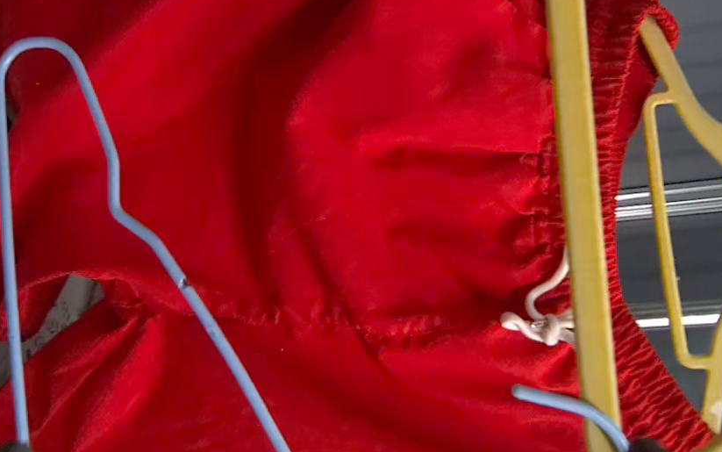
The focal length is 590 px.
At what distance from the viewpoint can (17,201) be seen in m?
0.38

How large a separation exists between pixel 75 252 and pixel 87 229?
19 mm

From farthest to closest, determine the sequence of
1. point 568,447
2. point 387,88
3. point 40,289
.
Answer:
point 40,289
point 568,447
point 387,88

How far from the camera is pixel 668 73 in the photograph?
0.36m

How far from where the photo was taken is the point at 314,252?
373 mm

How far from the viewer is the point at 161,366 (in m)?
0.40

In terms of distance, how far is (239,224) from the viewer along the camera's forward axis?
40.5cm

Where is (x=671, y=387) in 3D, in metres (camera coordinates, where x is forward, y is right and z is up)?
(0.356, 0.171, -0.081)

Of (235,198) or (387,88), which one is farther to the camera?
(235,198)

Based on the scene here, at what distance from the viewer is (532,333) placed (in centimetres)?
35.5

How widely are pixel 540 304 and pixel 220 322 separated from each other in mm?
202

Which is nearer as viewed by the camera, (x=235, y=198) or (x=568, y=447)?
(x=568, y=447)

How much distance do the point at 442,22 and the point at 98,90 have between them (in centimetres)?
22.3

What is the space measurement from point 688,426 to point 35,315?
1.358 feet

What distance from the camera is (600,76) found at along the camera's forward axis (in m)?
0.35

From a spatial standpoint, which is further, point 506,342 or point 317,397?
point 317,397

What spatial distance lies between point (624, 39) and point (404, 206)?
156mm

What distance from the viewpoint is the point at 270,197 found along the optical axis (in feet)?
1.23

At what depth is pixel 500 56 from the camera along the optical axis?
35.3 cm

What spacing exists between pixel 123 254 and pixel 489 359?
0.23m

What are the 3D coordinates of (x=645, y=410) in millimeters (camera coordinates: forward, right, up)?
(358, 157, -93)

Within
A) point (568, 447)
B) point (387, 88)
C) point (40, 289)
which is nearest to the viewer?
point (387, 88)

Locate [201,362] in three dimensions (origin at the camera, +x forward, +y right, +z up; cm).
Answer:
(39.6, -10.6, -8.1)
